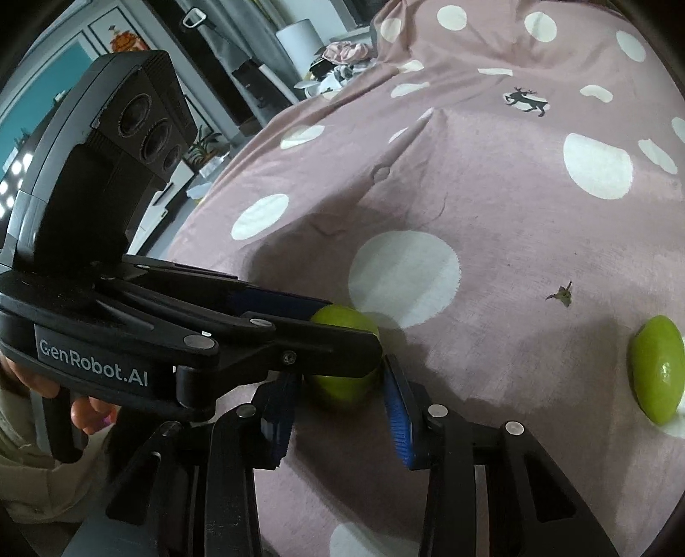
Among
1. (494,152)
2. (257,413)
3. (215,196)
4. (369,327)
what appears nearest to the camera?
(257,413)

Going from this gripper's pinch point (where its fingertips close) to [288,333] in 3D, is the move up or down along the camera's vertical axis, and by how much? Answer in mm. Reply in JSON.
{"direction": "up", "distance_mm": 23}

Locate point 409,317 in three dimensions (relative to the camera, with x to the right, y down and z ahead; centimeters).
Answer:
(3.7, 1.3, 13.7)

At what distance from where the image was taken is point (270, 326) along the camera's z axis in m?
0.08

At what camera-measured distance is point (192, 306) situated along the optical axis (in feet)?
0.22

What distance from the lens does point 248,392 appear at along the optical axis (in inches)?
5.28

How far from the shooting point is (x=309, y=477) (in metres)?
0.10

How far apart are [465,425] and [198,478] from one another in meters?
0.08

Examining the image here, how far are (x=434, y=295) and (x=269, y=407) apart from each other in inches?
4.02

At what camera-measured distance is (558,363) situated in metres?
0.09

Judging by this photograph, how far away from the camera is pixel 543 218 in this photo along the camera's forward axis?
12.8 centimetres

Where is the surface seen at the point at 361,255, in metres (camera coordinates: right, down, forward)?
(0.014, -0.024, 0.166)

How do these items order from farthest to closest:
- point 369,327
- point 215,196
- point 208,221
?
1. point 215,196
2. point 208,221
3. point 369,327

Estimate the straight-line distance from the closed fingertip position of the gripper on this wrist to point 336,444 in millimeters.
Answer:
40

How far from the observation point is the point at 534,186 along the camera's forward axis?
5.55 inches

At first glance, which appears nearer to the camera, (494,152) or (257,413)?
(257,413)

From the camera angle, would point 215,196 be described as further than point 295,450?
Yes

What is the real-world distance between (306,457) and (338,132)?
35.1 centimetres

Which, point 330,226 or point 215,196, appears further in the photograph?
point 215,196

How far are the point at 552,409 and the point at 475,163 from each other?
180 mm

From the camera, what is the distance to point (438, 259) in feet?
0.49

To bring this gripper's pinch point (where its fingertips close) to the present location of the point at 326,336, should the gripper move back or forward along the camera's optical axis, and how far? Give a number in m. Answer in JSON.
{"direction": "back", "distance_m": 0.038}

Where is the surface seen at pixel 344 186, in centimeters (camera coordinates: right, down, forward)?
(0.3, -7.5, 17.6)

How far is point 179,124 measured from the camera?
0.09m

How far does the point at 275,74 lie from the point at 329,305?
1401 mm

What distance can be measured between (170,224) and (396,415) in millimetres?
2089

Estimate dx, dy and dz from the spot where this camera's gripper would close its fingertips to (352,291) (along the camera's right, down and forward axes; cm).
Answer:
(0.6, -3.8, 2.8)
